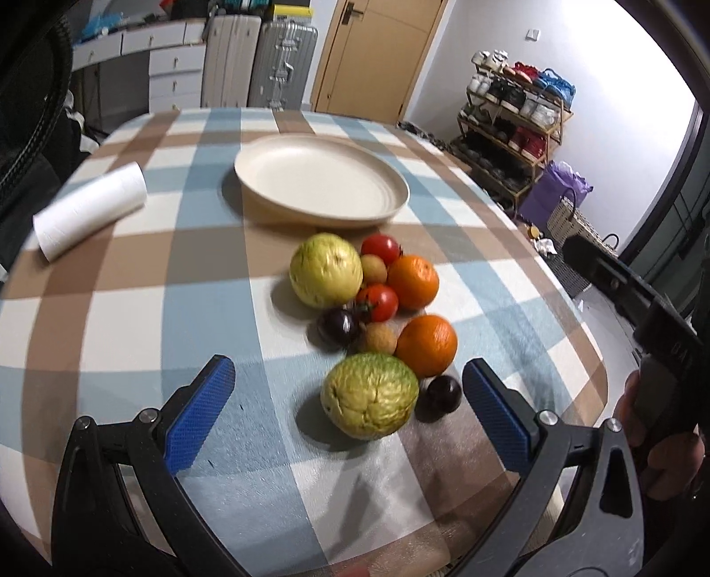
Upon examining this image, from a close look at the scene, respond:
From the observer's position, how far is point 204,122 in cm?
37.1

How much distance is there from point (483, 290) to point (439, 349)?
5.53 inches

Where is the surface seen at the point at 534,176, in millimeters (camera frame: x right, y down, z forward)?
(1051, -571, 1189)

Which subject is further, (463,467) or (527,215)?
(527,215)

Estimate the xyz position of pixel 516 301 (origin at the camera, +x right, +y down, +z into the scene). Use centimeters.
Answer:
(18.7, 2.5, 25.9)

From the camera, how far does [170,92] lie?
41.59 inches

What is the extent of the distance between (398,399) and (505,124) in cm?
177.8

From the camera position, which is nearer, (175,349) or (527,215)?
(175,349)

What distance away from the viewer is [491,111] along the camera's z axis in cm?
134.4

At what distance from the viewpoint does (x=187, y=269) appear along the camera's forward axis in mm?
177

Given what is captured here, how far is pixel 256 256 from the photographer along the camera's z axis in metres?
0.20

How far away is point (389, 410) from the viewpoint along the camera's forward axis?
112 millimetres

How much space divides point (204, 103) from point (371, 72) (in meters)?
1.40

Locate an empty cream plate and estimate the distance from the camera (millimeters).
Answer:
(320, 180), 301 millimeters

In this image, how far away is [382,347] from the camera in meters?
0.15

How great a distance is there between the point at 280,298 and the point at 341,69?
230.5 cm

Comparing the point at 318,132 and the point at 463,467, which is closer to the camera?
the point at 463,467

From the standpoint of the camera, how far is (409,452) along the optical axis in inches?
5.28

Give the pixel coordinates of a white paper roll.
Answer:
(91, 209)
